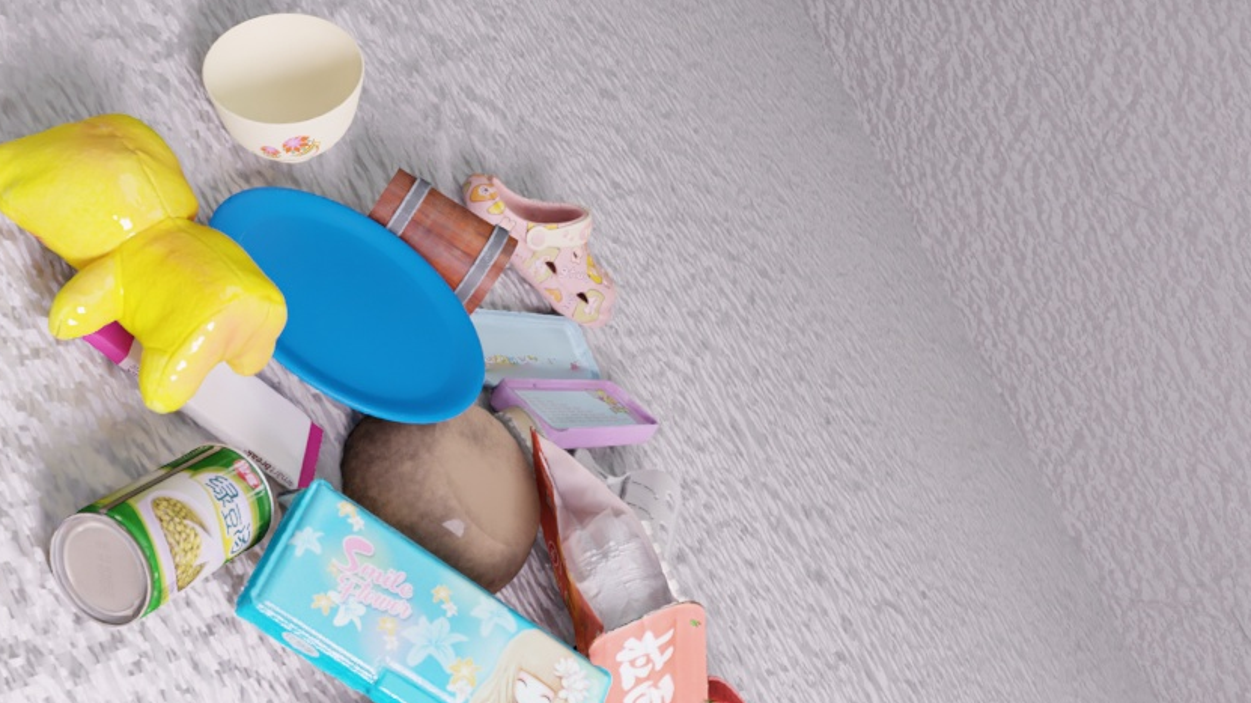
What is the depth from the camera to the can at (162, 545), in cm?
76.8
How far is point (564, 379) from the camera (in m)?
1.215
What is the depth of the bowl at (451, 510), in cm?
100.2
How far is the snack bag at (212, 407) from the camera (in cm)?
88.2
